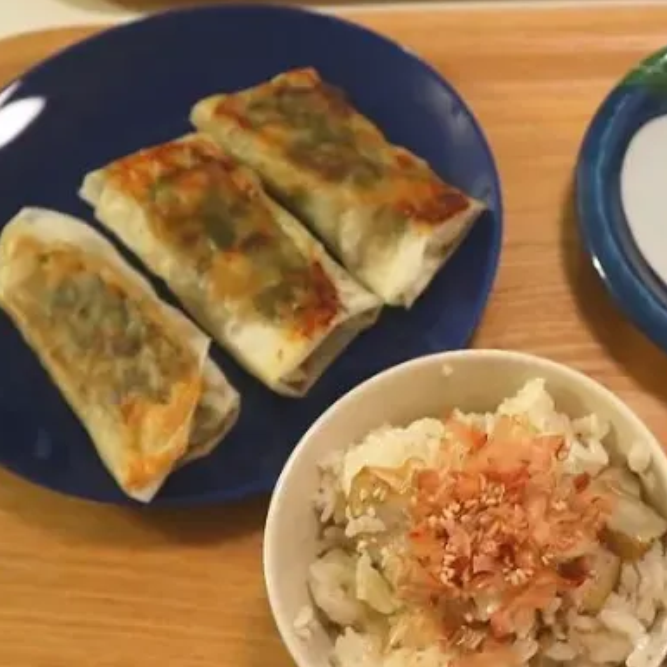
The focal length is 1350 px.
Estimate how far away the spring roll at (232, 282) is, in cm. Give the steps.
Endpoints: (131, 153), (334, 359)
Real span: about 10.0 cm
Apparent span = sqrt((334 - 131)^2 + (359 - 153)^2) = 289 px
Depth = focal length * real span / apparent span = 1350 * 10.0 / 289 = 46.7 cm
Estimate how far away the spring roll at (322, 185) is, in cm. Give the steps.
Endpoints: (204, 98), (433, 279)
Real span: about 10.3 cm
Apparent span = sqrt((433 - 204)^2 + (279 - 98)^2) = 292 px
Depth = focal length * real span / apparent span = 1350 * 10.3 / 292 = 47.6 cm
